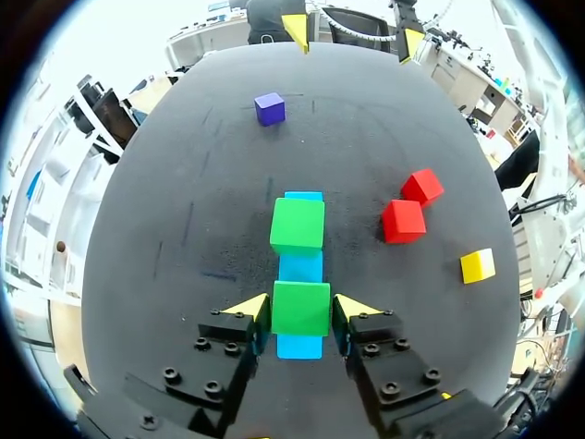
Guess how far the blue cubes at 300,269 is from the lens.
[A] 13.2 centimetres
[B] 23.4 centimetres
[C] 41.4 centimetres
[A] 13.2 centimetres
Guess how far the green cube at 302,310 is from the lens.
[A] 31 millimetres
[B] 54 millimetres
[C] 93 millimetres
[C] 93 millimetres
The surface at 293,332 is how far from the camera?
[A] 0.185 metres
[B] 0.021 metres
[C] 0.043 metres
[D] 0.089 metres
[D] 0.089 metres
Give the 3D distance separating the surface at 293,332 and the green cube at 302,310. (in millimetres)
13 millimetres
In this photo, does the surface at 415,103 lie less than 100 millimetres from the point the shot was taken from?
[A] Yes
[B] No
[B] No
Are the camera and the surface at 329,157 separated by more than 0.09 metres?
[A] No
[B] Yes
[B] Yes
